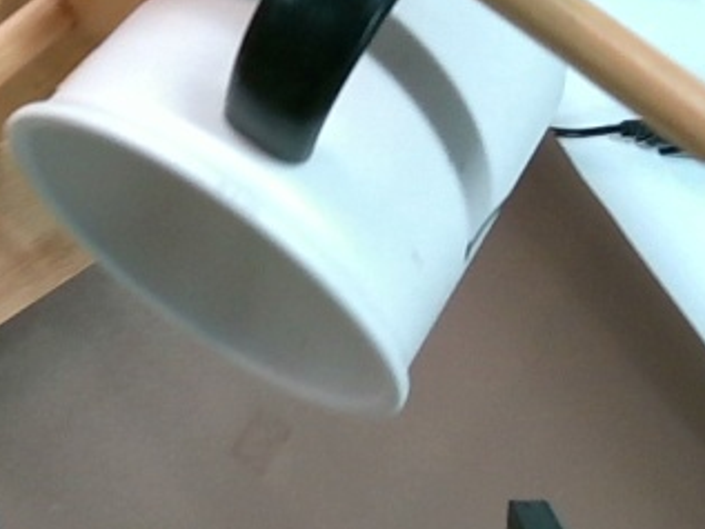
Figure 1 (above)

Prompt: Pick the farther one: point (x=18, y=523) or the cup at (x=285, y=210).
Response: Point (x=18, y=523)

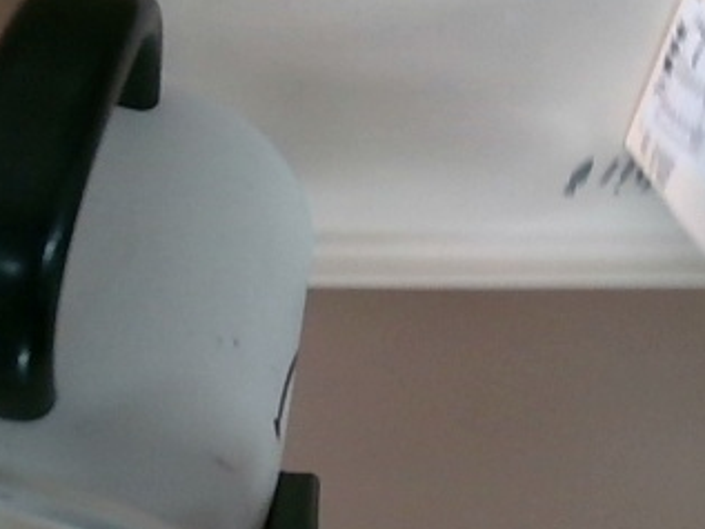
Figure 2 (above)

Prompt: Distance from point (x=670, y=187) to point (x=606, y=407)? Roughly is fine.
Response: Roughly 162mm

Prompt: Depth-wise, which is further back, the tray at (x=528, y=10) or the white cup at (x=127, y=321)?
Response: The tray

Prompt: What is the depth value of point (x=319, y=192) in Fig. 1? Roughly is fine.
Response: Roughly 139mm

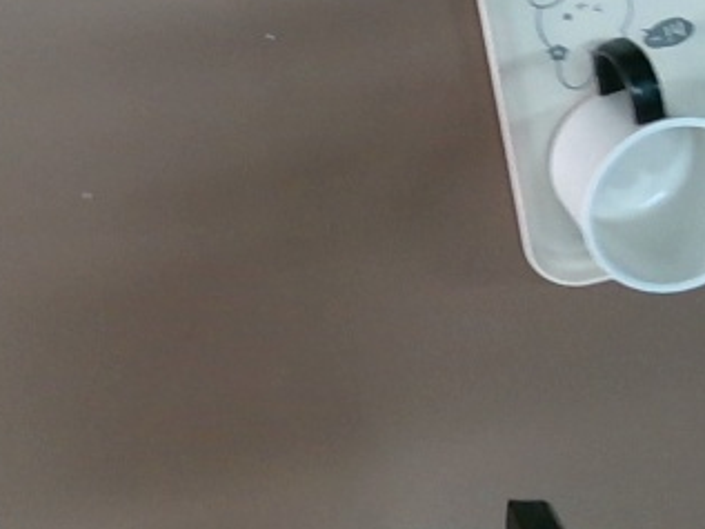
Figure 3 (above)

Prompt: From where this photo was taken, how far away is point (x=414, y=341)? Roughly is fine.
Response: Roughly 560mm

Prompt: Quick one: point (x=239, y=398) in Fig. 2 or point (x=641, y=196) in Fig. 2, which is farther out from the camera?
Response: Point (x=641, y=196) in Fig. 2

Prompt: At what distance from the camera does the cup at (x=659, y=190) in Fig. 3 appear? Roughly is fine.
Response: Roughly 524mm

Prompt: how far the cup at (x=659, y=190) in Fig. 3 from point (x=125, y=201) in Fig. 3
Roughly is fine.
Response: Roughly 320mm

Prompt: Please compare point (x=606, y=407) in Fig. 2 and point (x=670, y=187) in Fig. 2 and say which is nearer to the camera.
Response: Point (x=670, y=187) in Fig. 2

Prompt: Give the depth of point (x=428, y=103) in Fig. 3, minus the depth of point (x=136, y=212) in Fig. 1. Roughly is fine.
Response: 324mm

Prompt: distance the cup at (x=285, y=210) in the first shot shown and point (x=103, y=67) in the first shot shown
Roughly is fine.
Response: Roughly 43mm

